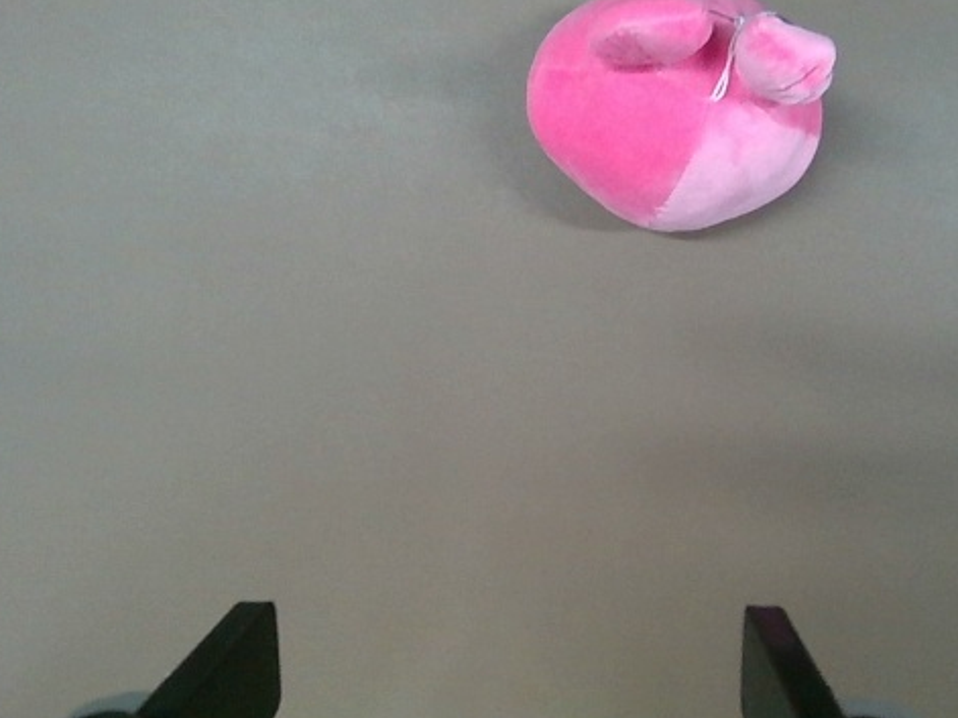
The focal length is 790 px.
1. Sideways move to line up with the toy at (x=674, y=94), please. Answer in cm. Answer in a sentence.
The TCP must translate sideways to align with the toy at (x=674, y=94), by 7.0 centimeters right.
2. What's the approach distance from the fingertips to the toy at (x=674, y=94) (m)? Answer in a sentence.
The fingertips would draw level with the toy at (x=674, y=94) after a forward move of 0.269 meters.
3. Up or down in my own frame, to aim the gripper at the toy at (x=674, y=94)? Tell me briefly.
The gripper should go up.
